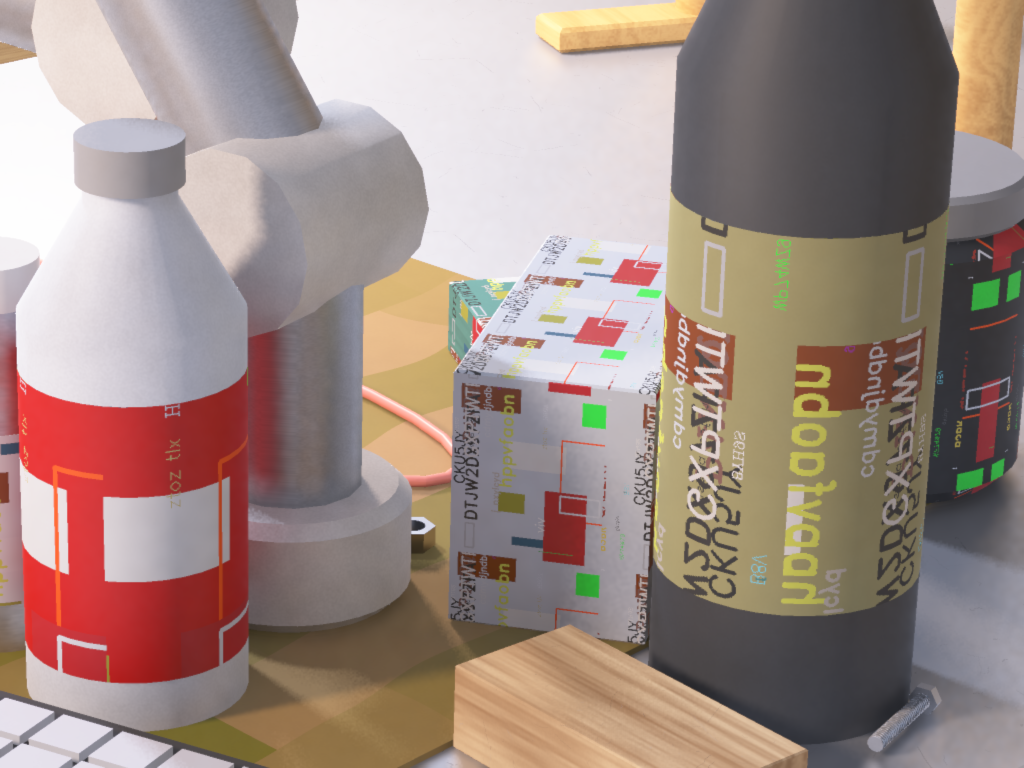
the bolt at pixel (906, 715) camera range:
94.2 centimetres
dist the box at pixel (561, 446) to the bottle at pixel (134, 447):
13.6 centimetres
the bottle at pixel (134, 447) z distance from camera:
89.7 centimetres
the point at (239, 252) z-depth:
95.0 centimetres
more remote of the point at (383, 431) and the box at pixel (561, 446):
the point at (383, 431)
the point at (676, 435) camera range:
92.5 centimetres
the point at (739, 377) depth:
90.1 centimetres
